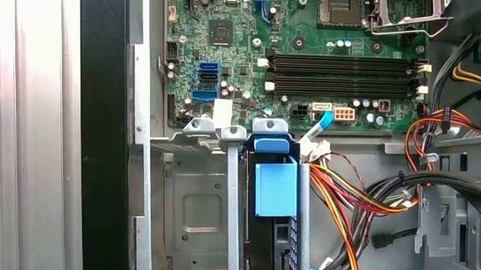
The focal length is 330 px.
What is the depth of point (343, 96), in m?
0.307
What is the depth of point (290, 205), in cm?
16.3
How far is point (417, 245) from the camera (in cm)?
27.6
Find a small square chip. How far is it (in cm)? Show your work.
Position in the image: (220, 28)
Edges: (220, 19), (220, 45)
Span in pixels = 45 − 19 = 26 px
Actual span ≈ 2.3 cm
Depth = focal length × actual span / span in pixels = 330 × 2.3 / 26 = 29.2 cm
